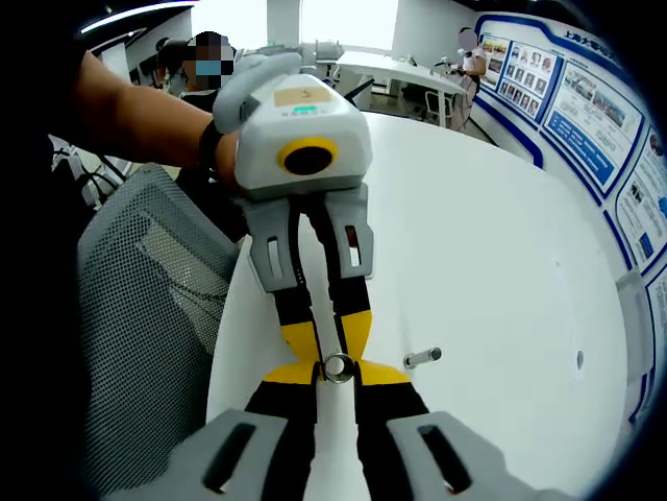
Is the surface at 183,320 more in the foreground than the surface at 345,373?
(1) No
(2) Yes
(1)
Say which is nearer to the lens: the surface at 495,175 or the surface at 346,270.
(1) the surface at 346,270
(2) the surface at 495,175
(1)
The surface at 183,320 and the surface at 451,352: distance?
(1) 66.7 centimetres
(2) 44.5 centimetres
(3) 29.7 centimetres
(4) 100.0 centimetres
(3)
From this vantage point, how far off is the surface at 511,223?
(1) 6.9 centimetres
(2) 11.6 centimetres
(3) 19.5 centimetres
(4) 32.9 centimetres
(4)
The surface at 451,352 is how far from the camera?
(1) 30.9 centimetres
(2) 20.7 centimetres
(2)
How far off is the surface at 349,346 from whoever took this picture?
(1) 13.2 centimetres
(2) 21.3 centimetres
(1)
